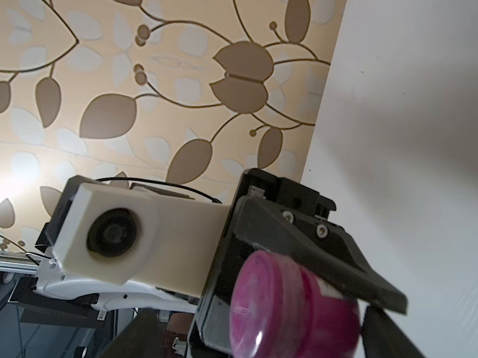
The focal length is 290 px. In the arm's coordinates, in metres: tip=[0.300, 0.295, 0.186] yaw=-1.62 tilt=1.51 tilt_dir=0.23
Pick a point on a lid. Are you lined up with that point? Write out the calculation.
Lid: at (255, 311)
Where the gripper would land, going straight down: (256, 327)
Offset right in the image ≈ 0.004 m
Offset up in the image ≈ 0.003 m
Image right, in the arm's axes = (cos(yaw), sin(yaw)) = (cos(-1.62), sin(-1.62)) = (-0.049, -0.999)
Image up, in the arm's axes = (-sin(yaw), cos(yaw)) = (0.999, -0.049)
Move = offset right × image right + offset up × image up = 0.004 × (-0.049, -0.999) + 0.003 × (0.999, -0.049) = (0.003, -0.004) m
Goal = tip + move = (0.300, 0.295) + (0.003, -0.004) = (0.303, 0.291) m
Distance to move = √(0.003² + (-0.004)²) = 0.005 m
Lined up (within 0.02 m)? 0.005 < 0.02, so yes
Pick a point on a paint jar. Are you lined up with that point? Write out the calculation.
Paint jar: at (328, 322)
Where the gripper would land, going straight down: (256, 327)
Offset right in the image ≈ 0.010 m
Offset up in the image ≈ -0.001 m
Image right, in the arm's axes = (cos(yaw), sin(yaw)) = (cos(-1.62), sin(-1.62)) = (-0.049, -0.999)
Image up, in the arm's axes = (-sin(yaw), cos(yaw)) = (0.999, -0.049)
Move = offset right × image right + offset up × image up = 0.010 × (-0.049, -0.999) + (-0.001) × (0.999, -0.049) = (-0.001, -0.010) m
Goal = tip + move = (0.300, 0.295) + (-0.001, -0.010) = (0.299, 0.285) m
Distance to move = √((-0.001)² + (-0.010)²) = 0.010 m
Lined up (within 0.02 m)? 0.010 < 0.02, so yes
